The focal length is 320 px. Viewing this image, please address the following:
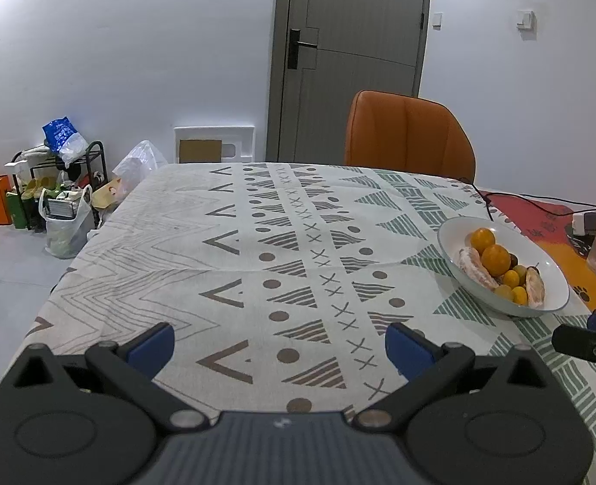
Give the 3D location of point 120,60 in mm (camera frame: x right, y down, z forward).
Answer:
(-987, -1039, 1388)

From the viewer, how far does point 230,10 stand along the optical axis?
1360 mm

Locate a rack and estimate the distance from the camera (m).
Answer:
(100, 152), 1.593 m

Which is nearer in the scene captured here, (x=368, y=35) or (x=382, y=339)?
(x=382, y=339)

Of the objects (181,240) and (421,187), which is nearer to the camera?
(181,240)

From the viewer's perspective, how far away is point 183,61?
4.832 ft

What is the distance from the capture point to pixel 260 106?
1682 millimetres

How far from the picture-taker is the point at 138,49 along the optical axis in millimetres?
1380

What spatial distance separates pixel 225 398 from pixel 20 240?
217.8 centimetres

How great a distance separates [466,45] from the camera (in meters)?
1.206

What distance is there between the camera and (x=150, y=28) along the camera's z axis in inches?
52.26

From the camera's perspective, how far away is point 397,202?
1.757 ft

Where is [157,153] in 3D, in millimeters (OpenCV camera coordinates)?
(-762, -493, 1593)

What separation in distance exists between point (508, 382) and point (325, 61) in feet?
6.059

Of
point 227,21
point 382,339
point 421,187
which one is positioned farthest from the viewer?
point 227,21

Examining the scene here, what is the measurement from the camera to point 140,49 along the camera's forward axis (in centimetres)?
138.4

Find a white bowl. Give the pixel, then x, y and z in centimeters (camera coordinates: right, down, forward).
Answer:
[453, 228], at (21.9, -2.0, 41.6)

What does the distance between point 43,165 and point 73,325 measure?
1908mm

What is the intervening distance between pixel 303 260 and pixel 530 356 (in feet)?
1.008
